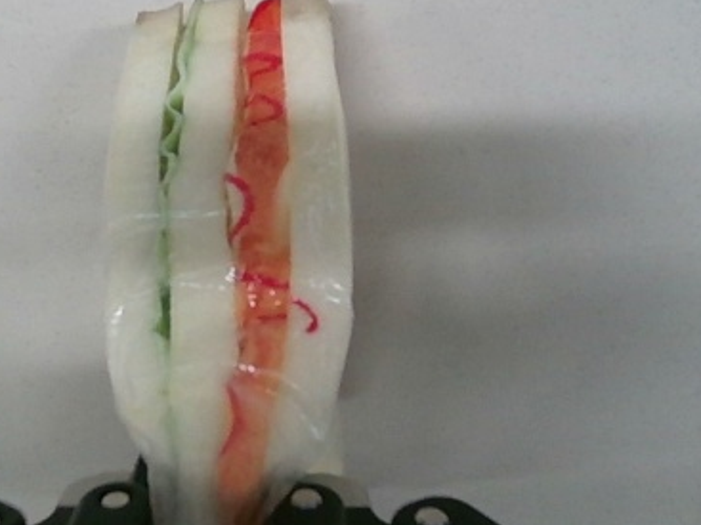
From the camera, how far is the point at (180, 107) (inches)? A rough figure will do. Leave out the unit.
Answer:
6
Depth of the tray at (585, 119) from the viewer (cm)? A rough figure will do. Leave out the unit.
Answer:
22
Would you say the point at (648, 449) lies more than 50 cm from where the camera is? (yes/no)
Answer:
No.
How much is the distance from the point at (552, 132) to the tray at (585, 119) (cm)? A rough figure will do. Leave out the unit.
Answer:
1
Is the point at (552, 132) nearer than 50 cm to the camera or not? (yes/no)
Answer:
Yes.
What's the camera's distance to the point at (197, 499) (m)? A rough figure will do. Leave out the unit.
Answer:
0.12
